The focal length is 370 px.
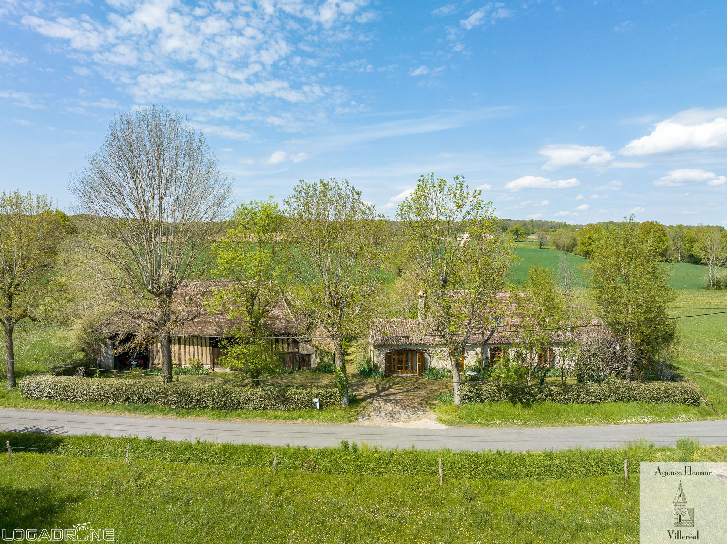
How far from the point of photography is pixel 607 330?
1017 inches

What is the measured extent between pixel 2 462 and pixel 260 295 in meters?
14.2

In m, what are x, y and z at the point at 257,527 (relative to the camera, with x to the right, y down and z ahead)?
(-3.80, 9.17, 13.37)

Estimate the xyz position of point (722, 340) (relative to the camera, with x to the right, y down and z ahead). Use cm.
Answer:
(3566, 679, 3700)

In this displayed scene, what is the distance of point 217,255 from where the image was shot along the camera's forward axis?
22.8 meters

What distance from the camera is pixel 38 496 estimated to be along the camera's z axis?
14617 millimetres

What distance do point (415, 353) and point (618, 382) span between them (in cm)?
1361

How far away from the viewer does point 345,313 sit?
2358 centimetres

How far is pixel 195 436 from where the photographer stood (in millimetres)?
19422

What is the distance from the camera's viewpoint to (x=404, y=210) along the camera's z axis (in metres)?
23.7

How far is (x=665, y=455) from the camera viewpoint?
16938 millimetres

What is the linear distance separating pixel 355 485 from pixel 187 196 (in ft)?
64.8

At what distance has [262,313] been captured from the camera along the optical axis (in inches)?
957

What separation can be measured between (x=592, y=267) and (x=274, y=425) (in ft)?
78.0

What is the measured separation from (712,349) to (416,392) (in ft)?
96.0

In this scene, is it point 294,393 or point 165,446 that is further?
point 294,393

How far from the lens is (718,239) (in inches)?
2724

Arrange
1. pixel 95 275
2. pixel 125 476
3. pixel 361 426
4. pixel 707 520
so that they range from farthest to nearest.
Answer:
pixel 95 275 > pixel 361 426 > pixel 125 476 > pixel 707 520

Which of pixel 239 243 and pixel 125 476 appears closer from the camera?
pixel 125 476

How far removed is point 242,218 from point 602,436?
2431 centimetres

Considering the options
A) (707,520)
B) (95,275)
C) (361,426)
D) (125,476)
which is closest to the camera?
(707,520)

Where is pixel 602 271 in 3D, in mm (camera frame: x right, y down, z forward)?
(16658, -66, 25922)
